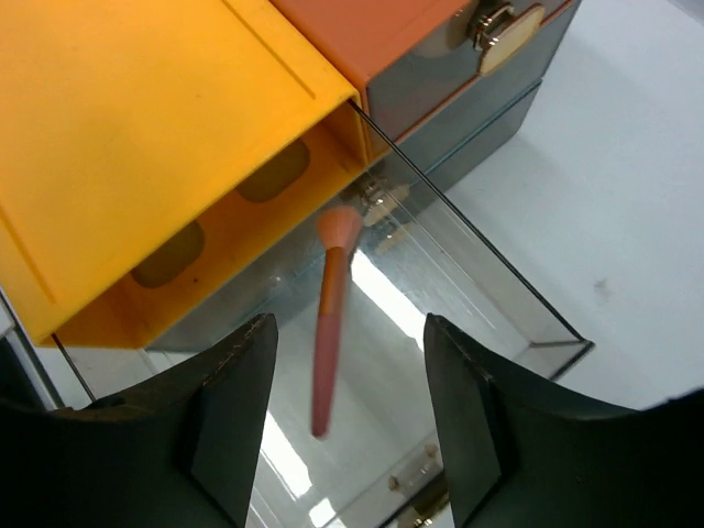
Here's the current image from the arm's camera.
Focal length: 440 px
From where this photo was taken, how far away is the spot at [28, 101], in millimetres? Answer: 195 millimetres
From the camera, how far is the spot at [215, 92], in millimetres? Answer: 184 millimetres
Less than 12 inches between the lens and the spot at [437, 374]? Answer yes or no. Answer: yes
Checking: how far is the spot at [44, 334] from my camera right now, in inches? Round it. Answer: 7 inches
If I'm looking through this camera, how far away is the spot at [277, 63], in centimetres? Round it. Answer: 18 centimetres
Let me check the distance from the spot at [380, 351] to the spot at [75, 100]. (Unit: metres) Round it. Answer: 0.28 metres
